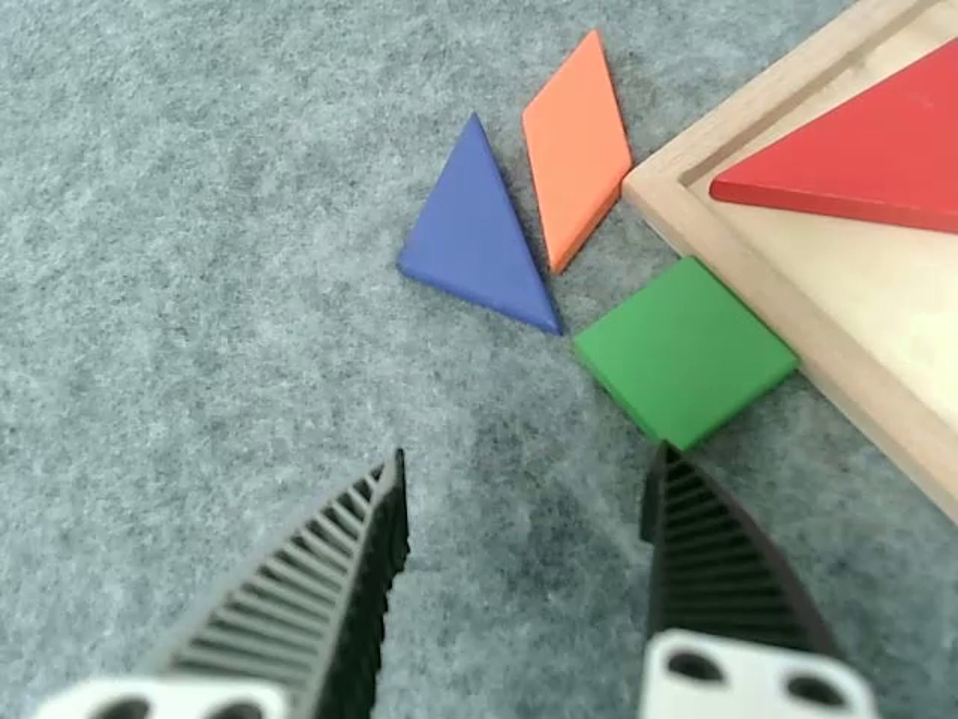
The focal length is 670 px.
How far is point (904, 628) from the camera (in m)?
0.14
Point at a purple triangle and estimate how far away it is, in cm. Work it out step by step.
Position in the image: (479, 234)
Opposite edges: (401, 272), (521, 222)
Span in pixels = √((521 - 401)² + (272 - 222)²) = 130 px
True span ≈ 3.4 cm
Depth = focal length × true span / span in pixels = 670 × 3.4 / 130 = 17.5 cm
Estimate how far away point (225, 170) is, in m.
0.21
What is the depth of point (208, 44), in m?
0.23
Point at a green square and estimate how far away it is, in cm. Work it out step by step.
Position in the image: (687, 352)
Opposite edges: (618, 406), (744, 305)
Span in pixels = √((744 - 618)² + (406 - 305)²) = 161 px
True span ≈ 3.7 cm
Depth = focal length × true span / span in pixels = 670 × 3.7 / 161 = 15.4 cm
